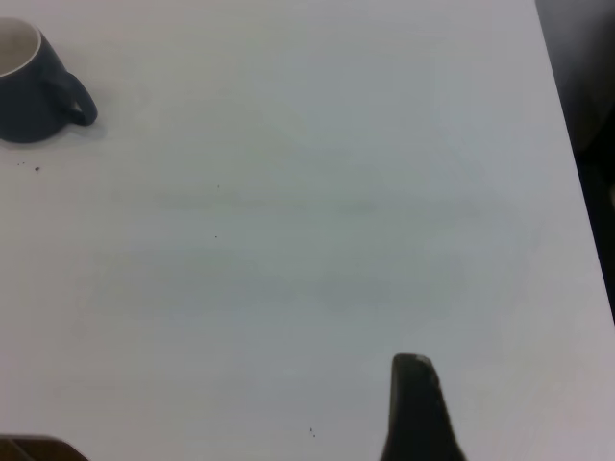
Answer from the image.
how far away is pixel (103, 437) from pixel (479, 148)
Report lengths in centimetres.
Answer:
42.3
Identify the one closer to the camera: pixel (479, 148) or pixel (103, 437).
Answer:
pixel (103, 437)
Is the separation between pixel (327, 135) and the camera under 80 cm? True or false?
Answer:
True
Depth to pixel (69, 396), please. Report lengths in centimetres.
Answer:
45.4
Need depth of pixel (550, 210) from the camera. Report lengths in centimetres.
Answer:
54.2
